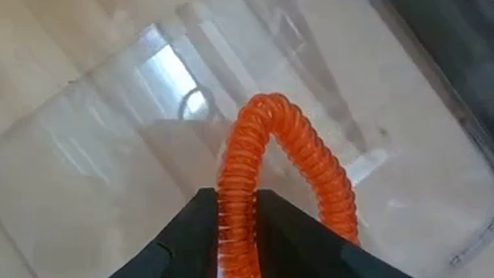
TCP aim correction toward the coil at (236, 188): 0.001 metres left, then 0.004 metres up
